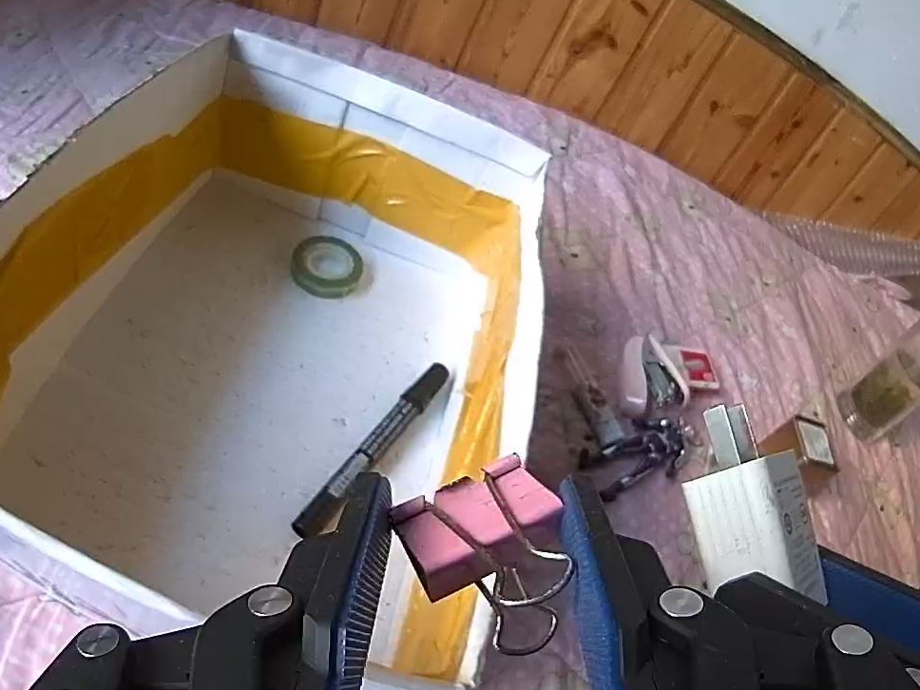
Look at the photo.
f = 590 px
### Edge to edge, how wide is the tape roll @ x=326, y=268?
approx. 1.9 inches

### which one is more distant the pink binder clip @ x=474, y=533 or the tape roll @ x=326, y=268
the tape roll

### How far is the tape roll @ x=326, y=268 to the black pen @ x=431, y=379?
approx. 4.2 inches

